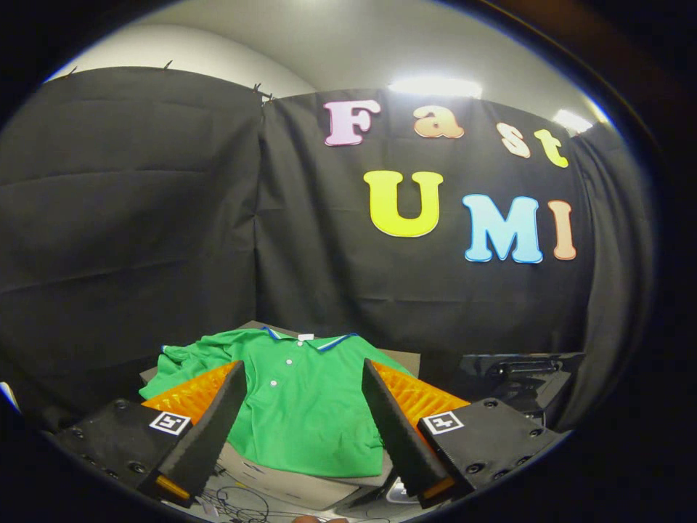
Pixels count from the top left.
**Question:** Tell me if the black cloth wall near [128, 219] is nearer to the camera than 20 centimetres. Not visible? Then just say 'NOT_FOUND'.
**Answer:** no

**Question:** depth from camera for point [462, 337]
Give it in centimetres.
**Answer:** Relative to the camera, point [462, 337] sits at a depth of 86.4 centimetres.

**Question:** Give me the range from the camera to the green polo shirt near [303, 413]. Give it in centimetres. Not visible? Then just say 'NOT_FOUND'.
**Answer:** The distance from the camera to the green polo shirt near [303, 413] is 22.6 centimetres.

